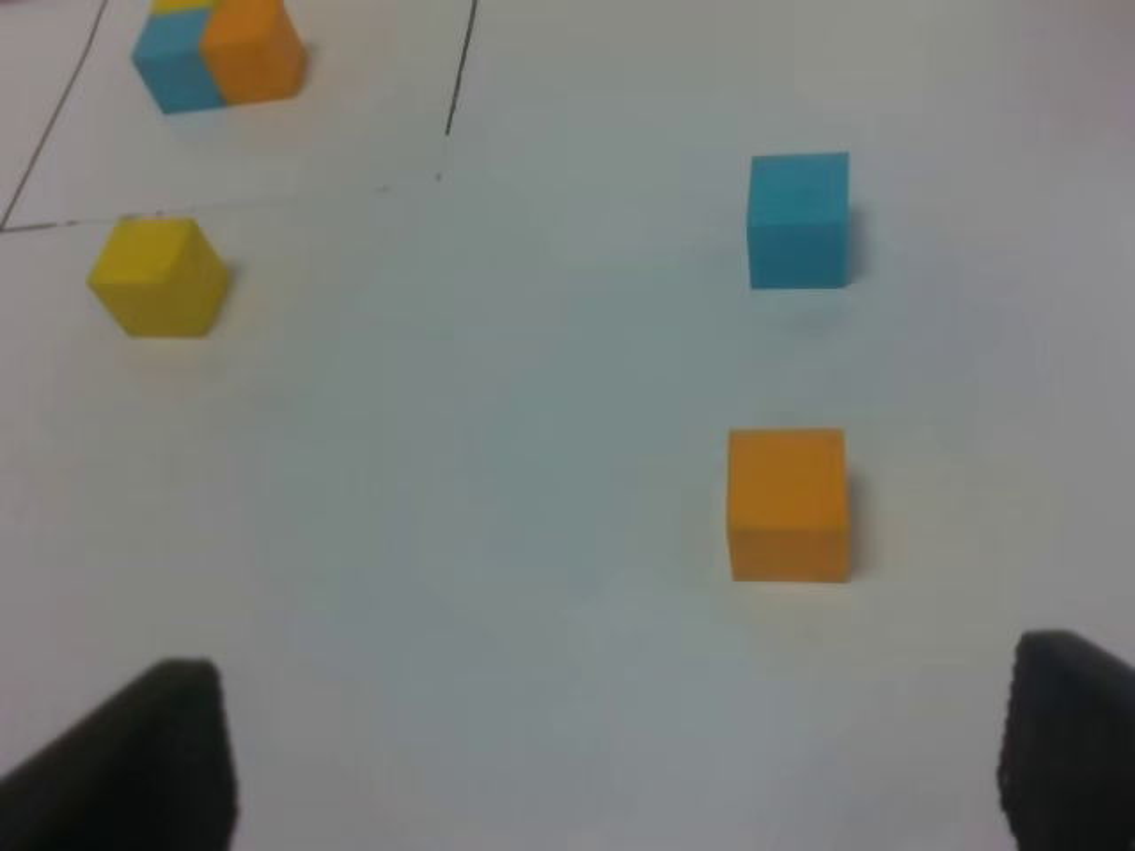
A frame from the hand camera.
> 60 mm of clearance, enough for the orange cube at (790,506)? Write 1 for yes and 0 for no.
1
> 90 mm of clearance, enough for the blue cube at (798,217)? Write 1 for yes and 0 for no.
1
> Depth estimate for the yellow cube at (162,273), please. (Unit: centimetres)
48.7 cm, roughly.
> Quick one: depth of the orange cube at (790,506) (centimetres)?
Depth: 35.9 cm.
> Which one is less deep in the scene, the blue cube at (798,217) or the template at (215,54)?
The nearer one is the blue cube.
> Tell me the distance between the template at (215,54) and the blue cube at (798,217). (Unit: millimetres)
They're about 351 mm apart.
